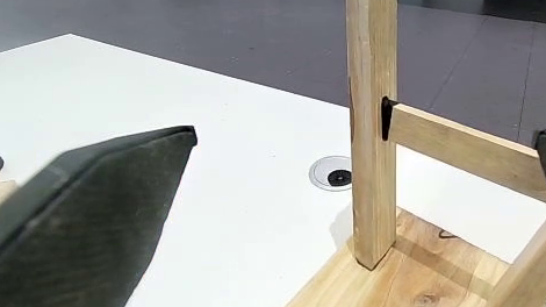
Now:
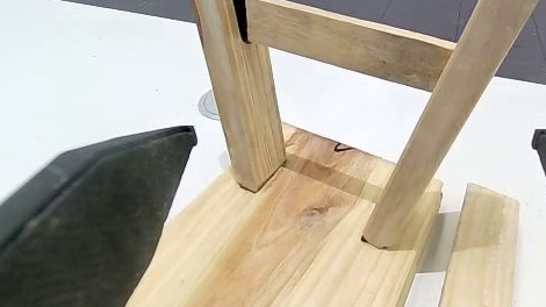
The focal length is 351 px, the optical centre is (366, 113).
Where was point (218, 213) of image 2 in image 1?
[342, 287]
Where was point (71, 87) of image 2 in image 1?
[205, 147]
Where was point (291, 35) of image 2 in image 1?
[428, 141]
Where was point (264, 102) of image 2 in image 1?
[388, 190]
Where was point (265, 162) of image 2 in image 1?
[382, 242]
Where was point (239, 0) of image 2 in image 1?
[387, 109]
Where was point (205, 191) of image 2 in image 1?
[328, 263]
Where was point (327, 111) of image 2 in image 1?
[421, 190]
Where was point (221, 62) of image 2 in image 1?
[365, 157]
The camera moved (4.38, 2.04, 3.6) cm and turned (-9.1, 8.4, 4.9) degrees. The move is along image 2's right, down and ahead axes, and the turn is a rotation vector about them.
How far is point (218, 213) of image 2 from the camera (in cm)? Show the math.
Match in image 1: (342, 287)
Lens distortion: small
Without the rotation = (342, 287) rotated by (9.1, -8.4, -4.9) degrees = (305, 228)
Parallax in x = 305 − 218 = 87 px
Pixels from centre = 305 − 366 = -61 px
Depth = (focal length × move right − pixels from centre × move ahead) / parallax = (351 × 4.38 − (-61) × 3.6) / 87 = (1537.38 − (-219.6)) / 87 = 1756.98 / 87 = 20.2 cm
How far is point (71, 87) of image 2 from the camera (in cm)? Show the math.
Match in image 1: (205, 147)
Lens distortion: small
Without the rotation = (205, 147) rotated by (9.1, -8.4, -4.9) degrees = (140, 109)
Parallax in x = 140 − 71 = 69 px
Pixels from centre = 140 − 366 = -226 px
Depth = (focal length × move right − pixels from centre × move ahead) / parallax = (351 × 4.38 − (-226) × 3.6) / 69 = (1537.38 − (-813.6)) / 69 = 2350.98 / 69 = 34.1 cm
